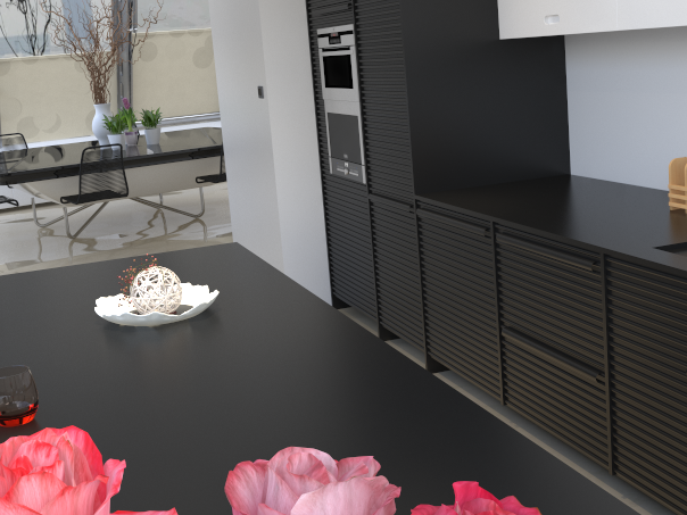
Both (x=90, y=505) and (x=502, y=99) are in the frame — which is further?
(x=502, y=99)

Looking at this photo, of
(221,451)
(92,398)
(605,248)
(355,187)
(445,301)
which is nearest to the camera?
(221,451)

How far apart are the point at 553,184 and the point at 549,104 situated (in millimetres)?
442

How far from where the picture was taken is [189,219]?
9.91 metres

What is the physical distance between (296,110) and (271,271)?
2.71 metres

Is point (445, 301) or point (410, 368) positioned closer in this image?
point (410, 368)

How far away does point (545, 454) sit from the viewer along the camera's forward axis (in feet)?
5.48

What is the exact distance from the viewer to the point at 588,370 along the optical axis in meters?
3.35

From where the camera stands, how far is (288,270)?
5936 millimetres

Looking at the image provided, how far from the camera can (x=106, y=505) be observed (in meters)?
0.25

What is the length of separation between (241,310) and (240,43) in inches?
148

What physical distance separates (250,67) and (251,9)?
0.38 meters

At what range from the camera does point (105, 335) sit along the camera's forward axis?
2.63 meters

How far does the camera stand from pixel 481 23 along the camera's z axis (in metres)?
4.54

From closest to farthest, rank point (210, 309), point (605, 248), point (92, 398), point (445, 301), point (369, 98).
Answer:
point (92, 398), point (210, 309), point (605, 248), point (445, 301), point (369, 98)

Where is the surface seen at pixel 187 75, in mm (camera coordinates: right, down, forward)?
(-1990, -2318, 12781)

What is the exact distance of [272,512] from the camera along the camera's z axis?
313 millimetres

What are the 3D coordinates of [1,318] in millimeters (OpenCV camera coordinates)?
(-977, 175, 2905)

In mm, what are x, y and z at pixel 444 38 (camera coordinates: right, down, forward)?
(453, -987, 4496)

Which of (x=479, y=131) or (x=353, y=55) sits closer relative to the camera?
(x=479, y=131)

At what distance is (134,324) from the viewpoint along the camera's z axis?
2.68 meters

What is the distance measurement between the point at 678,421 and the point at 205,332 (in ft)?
4.61

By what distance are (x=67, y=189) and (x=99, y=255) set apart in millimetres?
836
